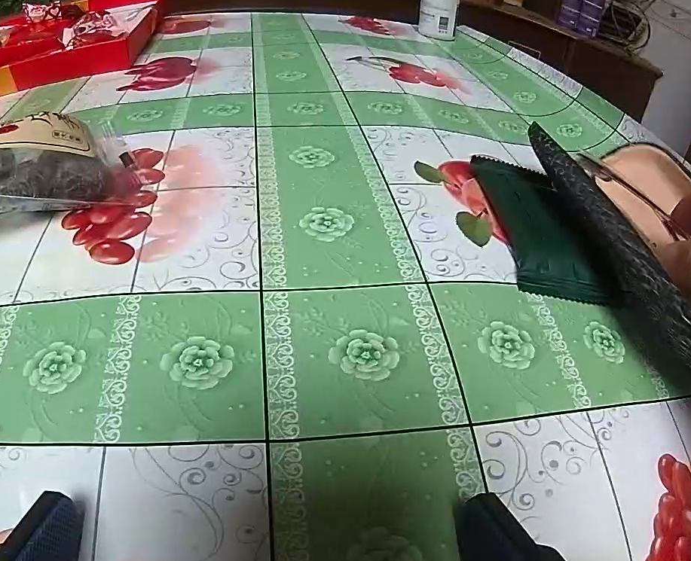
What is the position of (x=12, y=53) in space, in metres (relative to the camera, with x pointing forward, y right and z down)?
(0.311, -0.290, -0.232)

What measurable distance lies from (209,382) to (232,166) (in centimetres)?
12.7

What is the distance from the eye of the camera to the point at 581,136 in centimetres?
31.3

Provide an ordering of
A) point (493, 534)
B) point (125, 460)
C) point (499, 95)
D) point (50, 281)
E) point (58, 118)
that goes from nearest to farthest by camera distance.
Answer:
1. point (493, 534)
2. point (125, 460)
3. point (50, 281)
4. point (58, 118)
5. point (499, 95)

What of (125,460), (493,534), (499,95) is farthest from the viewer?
(499,95)

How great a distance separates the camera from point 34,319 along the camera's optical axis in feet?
0.456

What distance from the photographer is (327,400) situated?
0.132 meters

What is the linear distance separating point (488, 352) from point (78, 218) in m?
0.178

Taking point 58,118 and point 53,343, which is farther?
point 58,118

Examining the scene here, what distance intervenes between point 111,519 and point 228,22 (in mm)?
522

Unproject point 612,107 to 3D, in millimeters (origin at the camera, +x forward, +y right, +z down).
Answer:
(300, 210, -142)

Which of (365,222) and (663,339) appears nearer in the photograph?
(663,339)

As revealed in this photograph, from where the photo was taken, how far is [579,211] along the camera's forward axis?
185 mm

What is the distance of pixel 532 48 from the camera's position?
1.164m

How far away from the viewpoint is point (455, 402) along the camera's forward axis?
0.137 metres

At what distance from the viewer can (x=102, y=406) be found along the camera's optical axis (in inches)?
4.70

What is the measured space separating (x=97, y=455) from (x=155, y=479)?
0.019 m

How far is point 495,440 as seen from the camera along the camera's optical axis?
12.9cm

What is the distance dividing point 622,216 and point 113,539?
8.19 inches

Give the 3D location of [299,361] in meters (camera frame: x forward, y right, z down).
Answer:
(0.141, -0.014, 0.025)

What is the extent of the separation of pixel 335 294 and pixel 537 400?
79 mm

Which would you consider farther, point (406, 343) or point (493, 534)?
point (406, 343)

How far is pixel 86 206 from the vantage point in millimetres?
184
